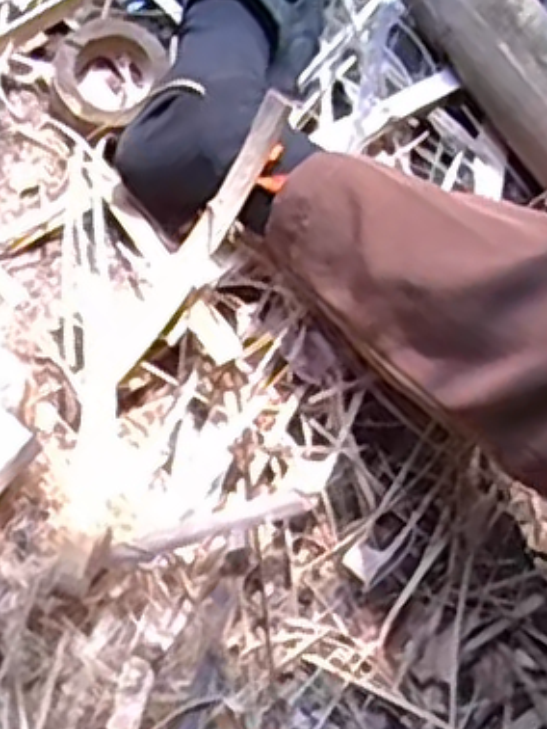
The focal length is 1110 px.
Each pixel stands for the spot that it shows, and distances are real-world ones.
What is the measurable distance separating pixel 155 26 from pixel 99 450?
0.362 meters

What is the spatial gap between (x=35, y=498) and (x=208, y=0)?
0.361 meters

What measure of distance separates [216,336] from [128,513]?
0.127m

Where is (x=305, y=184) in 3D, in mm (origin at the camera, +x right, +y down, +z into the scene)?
(20, -112, 681)

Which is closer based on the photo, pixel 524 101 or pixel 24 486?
pixel 24 486

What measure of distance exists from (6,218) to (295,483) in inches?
11.22

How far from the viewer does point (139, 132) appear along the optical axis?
2.471 feet

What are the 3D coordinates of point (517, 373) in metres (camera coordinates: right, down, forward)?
(0.127, 0.004, 0.583)

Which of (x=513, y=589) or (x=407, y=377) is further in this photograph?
(x=513, y=589)

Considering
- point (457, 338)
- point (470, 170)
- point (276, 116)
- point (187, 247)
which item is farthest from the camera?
point (470, 170)

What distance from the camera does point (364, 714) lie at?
687mm

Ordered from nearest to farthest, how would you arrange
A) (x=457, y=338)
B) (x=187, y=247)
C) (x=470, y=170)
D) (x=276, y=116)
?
(x=457, y=338), (x=276, y=116), (x=187, y=247), (x=470, y=170)

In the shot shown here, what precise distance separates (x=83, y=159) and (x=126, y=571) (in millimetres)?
309

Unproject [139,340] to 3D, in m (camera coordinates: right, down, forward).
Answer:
(-0.086, -0.016, 0.719)

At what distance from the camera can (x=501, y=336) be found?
59.2cm

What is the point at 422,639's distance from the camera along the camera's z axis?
704mm

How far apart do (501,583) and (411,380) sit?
173 millimetres

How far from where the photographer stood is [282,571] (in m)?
0.710

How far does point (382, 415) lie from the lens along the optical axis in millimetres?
732

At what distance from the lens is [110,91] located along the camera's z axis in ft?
2.763

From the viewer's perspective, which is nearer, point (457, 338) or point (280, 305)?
point (457, 338)

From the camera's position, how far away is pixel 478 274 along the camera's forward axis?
0.604m

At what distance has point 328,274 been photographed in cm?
67.1
